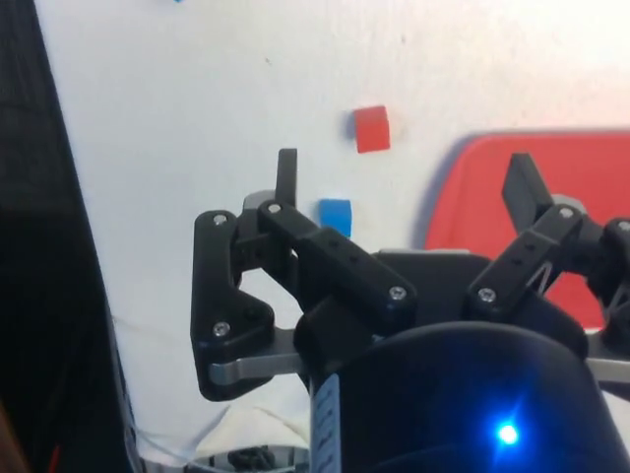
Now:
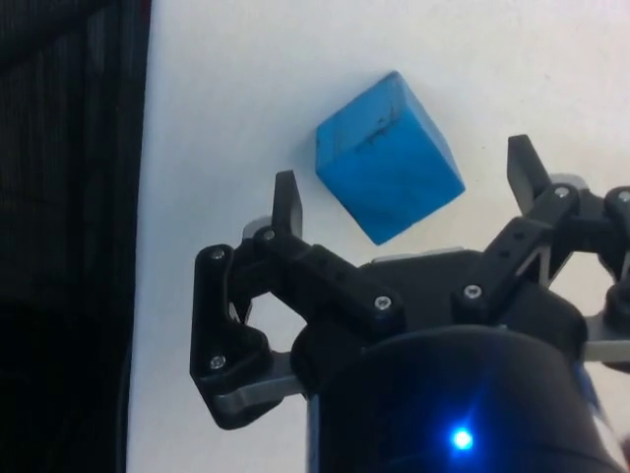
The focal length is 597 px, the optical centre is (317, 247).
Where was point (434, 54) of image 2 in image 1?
out of view
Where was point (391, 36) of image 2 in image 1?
out of view
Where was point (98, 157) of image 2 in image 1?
hidden
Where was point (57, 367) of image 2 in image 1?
[82, 262]
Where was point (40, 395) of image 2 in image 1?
[71, 285]
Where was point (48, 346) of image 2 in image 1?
[71, 246]
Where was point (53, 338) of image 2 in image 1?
[75, 240]
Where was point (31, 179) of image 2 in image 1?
[25, 97]
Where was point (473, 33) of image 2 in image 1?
out of view
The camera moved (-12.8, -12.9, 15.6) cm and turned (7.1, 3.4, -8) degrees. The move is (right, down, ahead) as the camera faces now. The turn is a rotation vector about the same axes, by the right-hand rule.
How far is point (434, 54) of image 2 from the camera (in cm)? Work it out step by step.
Match in image 1: out of view, so can't triangulate
Estimated depth ~ 28.7 cm
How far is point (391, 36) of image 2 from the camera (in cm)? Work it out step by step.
Match in image 1: out of view, so can't triangulate
Estimated depth ~ 28.3 cm
